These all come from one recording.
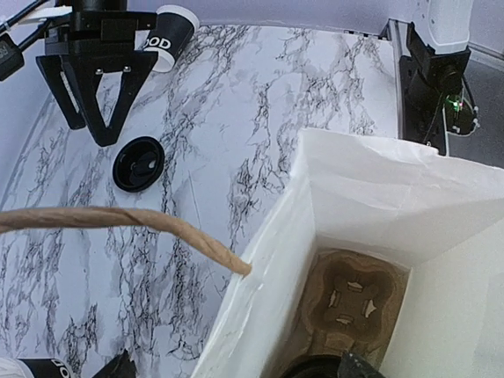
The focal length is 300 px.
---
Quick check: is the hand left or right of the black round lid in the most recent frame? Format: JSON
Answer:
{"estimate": "right"}
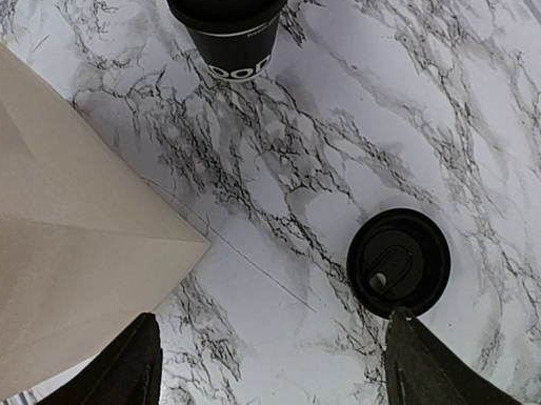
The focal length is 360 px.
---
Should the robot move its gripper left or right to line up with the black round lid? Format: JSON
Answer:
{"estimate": "right"}
